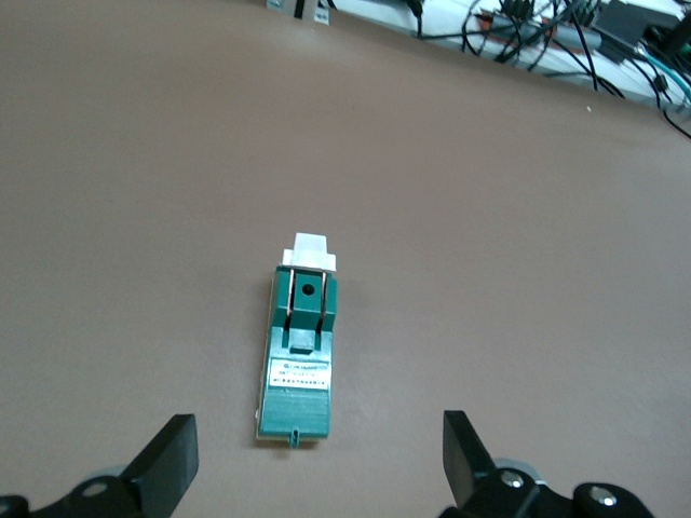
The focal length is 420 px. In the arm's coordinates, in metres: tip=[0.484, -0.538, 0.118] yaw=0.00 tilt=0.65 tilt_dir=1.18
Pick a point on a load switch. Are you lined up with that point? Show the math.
Load switch: pixel (302, 345)
Going straight down, the gripper lands at: (281, 451)
Error right in the image ≈ 0.006 m
Error up in the image ≈ 0.060 m
Image right, in the arm's axes = (cos(yaw), sin(yaw)) = (cos(0.00), sin(0.00)) = (1.000, 0.000)
Image up, in the arm's axes = (-sin(yaw), cos(yaw)) = (0.000, 1.000)
Move = error right × image right + error up × image up = 0.006 × (1.000, 0.000) + 0.060 × (0.000, 1.000) = (0.006, 0.060) m
Target = tip + move = (0.484, -0.538) + (0.006, 0.060) = (0.490, -0.478) m
Distance to move = √(0.006² + 0.060²) = 0.060 m
Lined up (within 0.02 m)? 0.060 ≥ 0.02, so no
